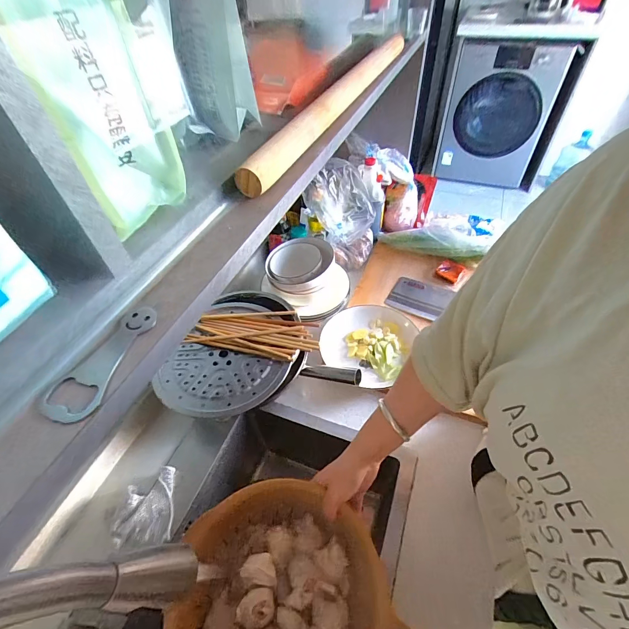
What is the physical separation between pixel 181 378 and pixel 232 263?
15.69 inches

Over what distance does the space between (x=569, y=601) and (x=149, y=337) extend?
345 mm

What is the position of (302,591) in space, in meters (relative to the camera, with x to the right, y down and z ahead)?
(-0.014, 0.331, 0.406)

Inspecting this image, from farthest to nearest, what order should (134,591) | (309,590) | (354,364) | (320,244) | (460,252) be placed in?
(460,252)
(320,244)
(354,364)
(309,590)
(134,591)

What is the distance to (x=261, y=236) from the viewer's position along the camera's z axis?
0.954 ft

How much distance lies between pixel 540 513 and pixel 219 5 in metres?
0.475

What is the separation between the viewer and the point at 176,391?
0.578 metres

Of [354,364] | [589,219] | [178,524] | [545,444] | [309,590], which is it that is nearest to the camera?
[589,219]

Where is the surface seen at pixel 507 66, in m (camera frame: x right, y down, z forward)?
(1.143, -1.465, 2.016)

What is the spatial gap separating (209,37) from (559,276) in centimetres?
34.4

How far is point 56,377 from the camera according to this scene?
193mm

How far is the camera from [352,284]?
2.926 ft

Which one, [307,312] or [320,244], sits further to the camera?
[307,312]

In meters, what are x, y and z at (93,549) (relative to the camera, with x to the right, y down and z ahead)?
(-0.352, 0.374, 0.542)

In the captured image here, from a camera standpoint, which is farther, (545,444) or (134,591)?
(134,591)

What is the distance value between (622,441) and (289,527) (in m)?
0.408

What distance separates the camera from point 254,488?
45.9 centimetres

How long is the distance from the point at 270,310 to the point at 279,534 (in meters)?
0.378

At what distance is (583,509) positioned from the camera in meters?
0.221

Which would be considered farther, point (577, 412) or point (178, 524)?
point (178, 524)

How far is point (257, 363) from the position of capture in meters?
0.602

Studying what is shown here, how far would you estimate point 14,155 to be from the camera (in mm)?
162

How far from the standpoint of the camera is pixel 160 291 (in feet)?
0.789
